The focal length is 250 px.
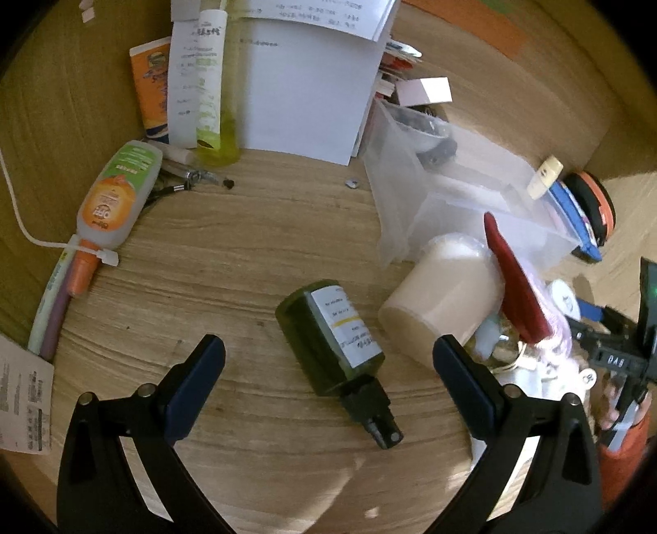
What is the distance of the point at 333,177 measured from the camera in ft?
0.792

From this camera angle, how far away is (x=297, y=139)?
0.780ft

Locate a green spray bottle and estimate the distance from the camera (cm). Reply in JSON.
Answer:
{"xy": [333, 333], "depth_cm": 11.0}

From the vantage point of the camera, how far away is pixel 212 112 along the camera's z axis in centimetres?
17.3

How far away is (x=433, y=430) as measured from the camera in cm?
12.5

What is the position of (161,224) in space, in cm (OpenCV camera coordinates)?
(-13.4, -3.4, 17.1)

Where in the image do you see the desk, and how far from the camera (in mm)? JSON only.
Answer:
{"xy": [246, 254], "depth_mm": 172}

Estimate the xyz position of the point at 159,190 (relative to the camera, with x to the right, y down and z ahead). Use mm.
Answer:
(-152, -69, 185)

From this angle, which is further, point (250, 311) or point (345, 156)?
point (345, 156)

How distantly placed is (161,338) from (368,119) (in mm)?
261

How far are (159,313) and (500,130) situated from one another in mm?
510

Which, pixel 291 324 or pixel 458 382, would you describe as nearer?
pixel 458 382

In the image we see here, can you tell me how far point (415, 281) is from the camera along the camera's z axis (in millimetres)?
130

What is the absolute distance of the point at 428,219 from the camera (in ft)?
0.468

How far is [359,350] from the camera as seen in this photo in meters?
0.108

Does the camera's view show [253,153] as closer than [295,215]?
No

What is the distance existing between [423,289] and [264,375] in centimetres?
9.9

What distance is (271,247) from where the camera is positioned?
0.180m

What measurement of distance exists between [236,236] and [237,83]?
6.11 inches
